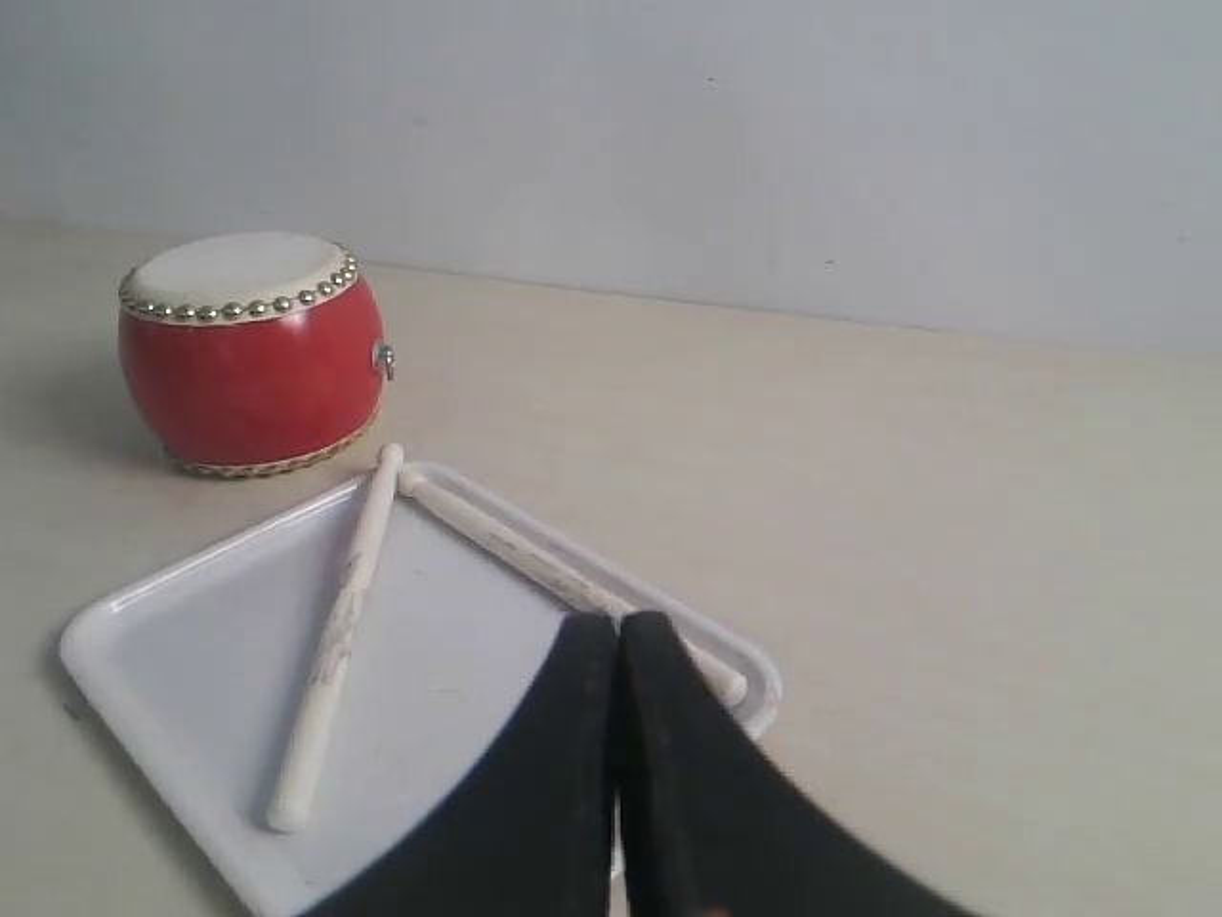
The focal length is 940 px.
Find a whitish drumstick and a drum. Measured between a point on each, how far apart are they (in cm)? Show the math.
Whitish drumstick: at (312, 730), depth ≈ 35.7 cm
Drum: at (256, 358), depth ≈ 48.1 cm
Offset in the image plane ≈ 16.3 cm
Depth offset = 48.1 − 35.7 = 12.4 cm
Total distance = √(offset in the image plane² + depth offset²) = √(16.3² + 12.4²) = 20.5 cm
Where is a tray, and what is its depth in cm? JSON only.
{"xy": [188, 660], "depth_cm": 39.6}
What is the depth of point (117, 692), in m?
0.382
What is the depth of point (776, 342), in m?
0.659
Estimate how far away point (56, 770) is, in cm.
35.3
